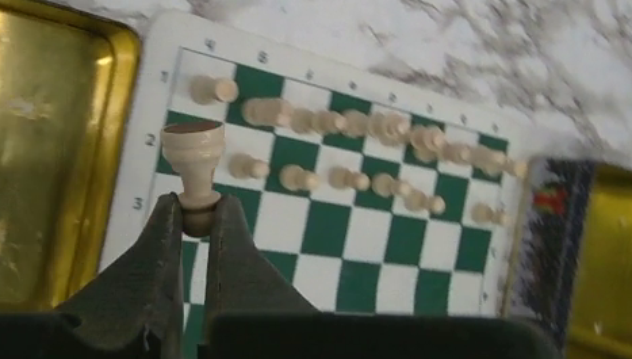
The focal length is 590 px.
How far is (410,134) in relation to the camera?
0.442m

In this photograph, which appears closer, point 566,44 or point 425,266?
point 425,266

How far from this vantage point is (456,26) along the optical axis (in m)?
0.461

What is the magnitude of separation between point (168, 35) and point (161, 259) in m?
0.255

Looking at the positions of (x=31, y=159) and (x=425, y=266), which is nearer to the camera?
(x=31, y=159)

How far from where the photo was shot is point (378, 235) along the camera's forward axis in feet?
1.430

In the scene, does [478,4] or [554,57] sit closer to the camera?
[478,4]

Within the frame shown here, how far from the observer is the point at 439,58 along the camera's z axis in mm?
454

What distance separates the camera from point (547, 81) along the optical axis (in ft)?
1.742

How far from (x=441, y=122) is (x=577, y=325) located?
0.847 ft

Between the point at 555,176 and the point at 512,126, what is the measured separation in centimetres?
5.2

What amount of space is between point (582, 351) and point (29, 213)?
0.502 meters

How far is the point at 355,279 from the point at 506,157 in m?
0.174

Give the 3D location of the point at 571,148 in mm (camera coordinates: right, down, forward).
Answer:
(226, -29, 560)

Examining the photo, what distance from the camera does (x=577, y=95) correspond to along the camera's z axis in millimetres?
556

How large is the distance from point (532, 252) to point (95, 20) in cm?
39.0

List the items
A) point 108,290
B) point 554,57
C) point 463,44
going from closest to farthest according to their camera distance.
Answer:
1. point 108,290
2. point 463,44
3. point 554,57

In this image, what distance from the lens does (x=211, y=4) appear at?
1.119 ft

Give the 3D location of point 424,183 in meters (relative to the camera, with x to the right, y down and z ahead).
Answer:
(0.079, 0.002, 0.457)

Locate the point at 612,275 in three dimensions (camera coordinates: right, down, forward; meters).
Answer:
(0.278, 0.090, 0.610)

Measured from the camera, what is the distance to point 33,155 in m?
0.291

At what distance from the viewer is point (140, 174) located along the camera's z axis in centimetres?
32.7

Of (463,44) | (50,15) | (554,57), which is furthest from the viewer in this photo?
(554,57)
